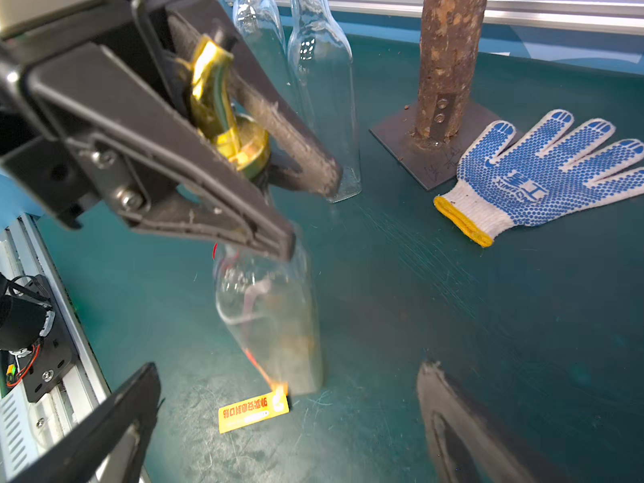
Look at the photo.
Prompt: how much to nudge the hand left or right for the label
Roughly is fine.
Response: 49 millimetres left

Prompt: How far off are the gripper fingertips from the rusty brown trunk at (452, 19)? Roughly is fine.
Response: 326 millimetres

Prompt: How far ahead along the tool axis is the label from the TCP? Roughly is fine.
Response: 112 millimetres

